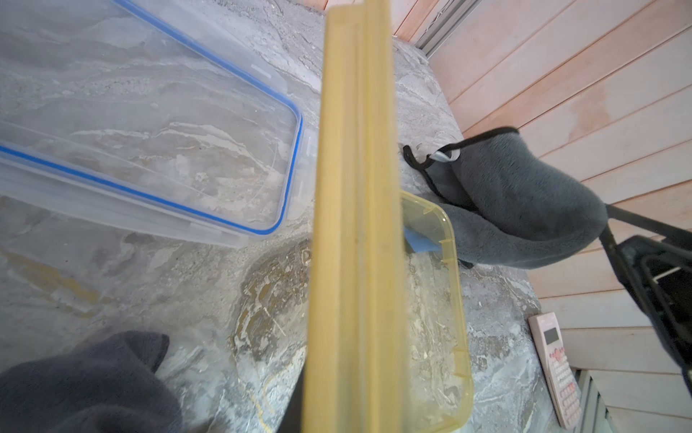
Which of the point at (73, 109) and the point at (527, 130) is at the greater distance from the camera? point at (527, 130)
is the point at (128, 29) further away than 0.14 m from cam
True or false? True.
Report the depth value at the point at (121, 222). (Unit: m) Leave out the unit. 0.156
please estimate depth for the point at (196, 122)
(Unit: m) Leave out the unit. 0.203
